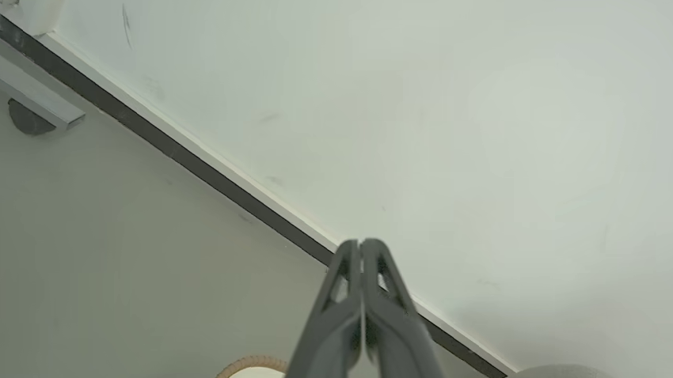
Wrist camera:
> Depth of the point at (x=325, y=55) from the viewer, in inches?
24.7 in
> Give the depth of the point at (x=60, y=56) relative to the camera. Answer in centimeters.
68.4 cm
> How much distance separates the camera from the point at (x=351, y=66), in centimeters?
62.9 cm
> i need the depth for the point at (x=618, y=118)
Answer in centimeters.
59.5 cm
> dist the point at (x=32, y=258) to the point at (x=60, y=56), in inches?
14.8 in
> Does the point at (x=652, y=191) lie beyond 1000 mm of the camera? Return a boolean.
False
